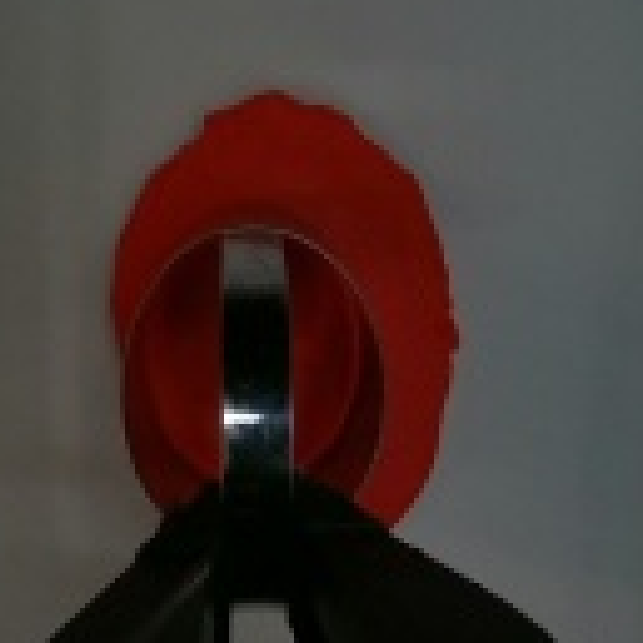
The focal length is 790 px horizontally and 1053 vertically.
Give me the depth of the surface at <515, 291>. About 21.1 cm
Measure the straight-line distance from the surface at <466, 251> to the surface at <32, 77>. About 11.6 cm
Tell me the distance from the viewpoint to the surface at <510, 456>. About 21.6 cm
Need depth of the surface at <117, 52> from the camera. About 19.7 cm
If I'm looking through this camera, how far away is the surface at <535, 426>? About 21.5 cm
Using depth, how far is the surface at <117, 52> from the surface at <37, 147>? About 2.7 cm
